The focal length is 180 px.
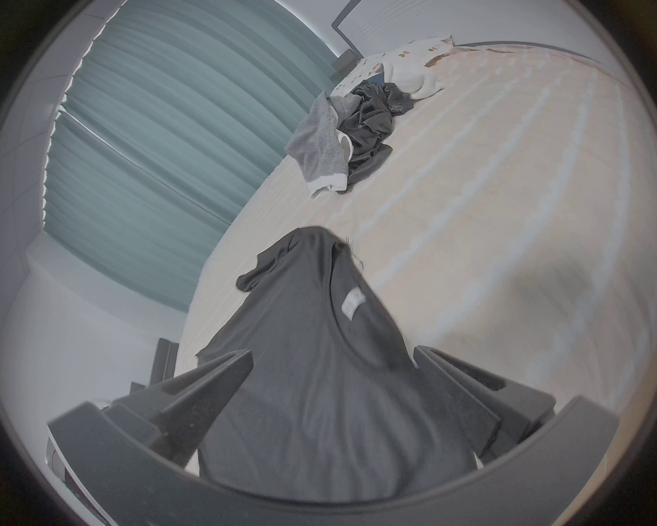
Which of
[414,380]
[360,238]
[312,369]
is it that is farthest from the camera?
[360,238]

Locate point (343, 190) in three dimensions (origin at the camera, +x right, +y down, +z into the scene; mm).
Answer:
(30, -136, 322)

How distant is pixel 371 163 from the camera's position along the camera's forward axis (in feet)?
0.909

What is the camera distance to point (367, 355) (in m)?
0.152

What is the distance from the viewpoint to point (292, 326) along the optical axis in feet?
0.794

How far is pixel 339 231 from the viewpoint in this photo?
0.895 ft

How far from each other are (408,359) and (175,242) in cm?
213.0

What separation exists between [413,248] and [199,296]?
115.6cm

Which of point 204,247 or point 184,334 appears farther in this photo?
point 204,247

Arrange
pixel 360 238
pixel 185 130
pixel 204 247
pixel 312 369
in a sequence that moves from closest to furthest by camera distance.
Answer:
pixel 312 369 → pixel 360 238 → pixel 185 130 → pixel 204 247

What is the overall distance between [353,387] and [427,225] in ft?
0.590

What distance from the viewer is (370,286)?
0.190 meters

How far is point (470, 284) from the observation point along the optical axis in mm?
122

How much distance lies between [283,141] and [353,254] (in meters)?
1.484

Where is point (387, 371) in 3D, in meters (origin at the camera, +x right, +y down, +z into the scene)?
(0.050, 0.091, 0.130)

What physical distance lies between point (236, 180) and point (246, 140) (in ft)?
1.134

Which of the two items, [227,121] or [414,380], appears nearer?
[414,380]

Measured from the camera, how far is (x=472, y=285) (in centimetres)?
12.0

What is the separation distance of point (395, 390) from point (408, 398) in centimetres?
1.2

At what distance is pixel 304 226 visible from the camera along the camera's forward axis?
35.9 cm

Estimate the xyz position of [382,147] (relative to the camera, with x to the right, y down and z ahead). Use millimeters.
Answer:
(103, -218, 291)

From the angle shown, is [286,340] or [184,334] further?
[184,334]

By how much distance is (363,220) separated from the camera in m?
0.247
